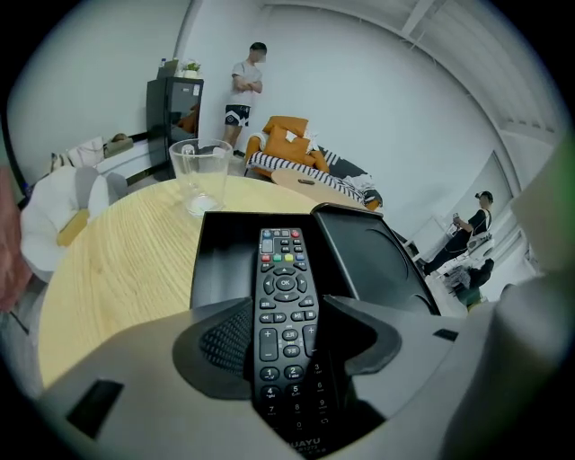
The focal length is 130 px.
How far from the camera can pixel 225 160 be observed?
0.160m

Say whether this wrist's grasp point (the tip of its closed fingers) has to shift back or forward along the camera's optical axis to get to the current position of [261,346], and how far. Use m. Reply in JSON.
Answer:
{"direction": "back", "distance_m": 0.039}

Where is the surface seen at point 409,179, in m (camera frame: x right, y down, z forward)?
(1.847, -0.803, 1.559)

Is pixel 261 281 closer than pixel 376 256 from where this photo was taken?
Yes

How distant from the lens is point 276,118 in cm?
152.0

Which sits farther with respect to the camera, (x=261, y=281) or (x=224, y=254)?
(x=224, y=254)

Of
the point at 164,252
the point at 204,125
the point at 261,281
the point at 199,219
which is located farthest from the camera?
the point at 204,125

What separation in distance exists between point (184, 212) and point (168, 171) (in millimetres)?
1448

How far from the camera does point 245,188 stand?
27.9cm

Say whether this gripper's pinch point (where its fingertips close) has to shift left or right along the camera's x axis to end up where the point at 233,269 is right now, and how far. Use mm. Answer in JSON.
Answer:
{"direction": "left", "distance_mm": 70}

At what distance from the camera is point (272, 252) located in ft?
0.376

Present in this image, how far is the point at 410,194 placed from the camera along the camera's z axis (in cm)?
167.3

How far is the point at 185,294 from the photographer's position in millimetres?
121

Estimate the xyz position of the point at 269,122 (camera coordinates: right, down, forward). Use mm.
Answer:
(-229, -1461, 1513)

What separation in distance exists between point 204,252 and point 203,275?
2.1cm

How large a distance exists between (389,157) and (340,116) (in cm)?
88.7

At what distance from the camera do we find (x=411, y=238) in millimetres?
2038

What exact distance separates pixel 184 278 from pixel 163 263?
0.119 ft

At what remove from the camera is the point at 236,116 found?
1303 millimetres

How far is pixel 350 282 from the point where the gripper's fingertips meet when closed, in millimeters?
51

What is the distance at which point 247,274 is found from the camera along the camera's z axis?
0.150 m

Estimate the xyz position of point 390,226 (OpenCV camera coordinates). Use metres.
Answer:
(1.874, -0.102, 2.109)

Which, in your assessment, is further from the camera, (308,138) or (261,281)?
(308,138)

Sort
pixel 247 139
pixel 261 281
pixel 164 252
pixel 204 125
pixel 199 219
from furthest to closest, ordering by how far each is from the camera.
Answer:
1. pixel 247 139
2. pixel 204 125
3. pixel 199 219
4. pixel 164 252
5. pixel 261 281

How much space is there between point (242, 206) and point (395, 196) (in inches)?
96.21

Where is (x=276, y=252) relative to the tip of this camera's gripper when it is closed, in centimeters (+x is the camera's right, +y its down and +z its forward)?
(-1.7, -3.6, 0.5)

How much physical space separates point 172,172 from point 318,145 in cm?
186.5
